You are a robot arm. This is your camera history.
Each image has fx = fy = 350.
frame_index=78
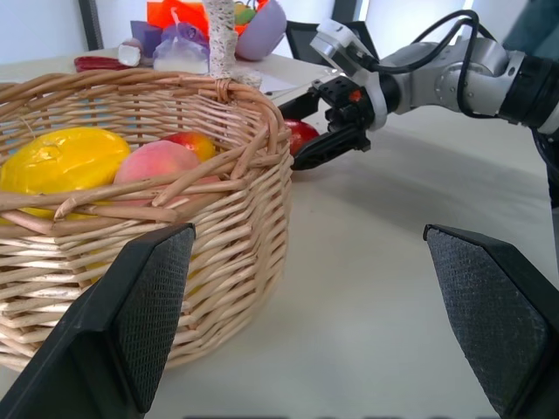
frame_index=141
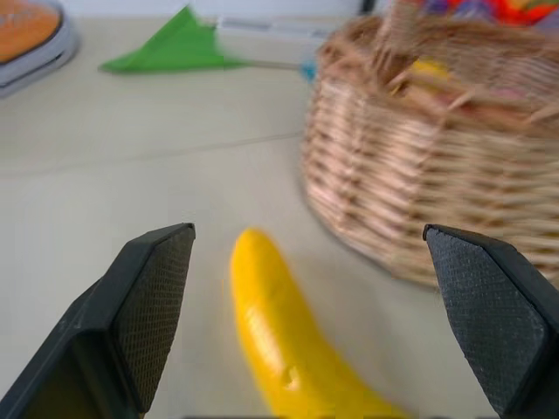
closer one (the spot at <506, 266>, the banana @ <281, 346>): spot at <506, 266>
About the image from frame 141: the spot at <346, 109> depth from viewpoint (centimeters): 17.5
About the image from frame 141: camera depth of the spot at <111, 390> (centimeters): 6.2
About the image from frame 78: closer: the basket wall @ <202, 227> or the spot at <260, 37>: basket wall @ <202, 227>
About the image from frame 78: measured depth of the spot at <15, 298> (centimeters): 13.7
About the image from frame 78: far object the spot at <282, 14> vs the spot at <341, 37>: spot at <282, 14>
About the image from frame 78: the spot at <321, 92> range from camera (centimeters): 35.5
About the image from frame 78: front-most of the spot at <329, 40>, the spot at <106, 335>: spot at <106, 335>
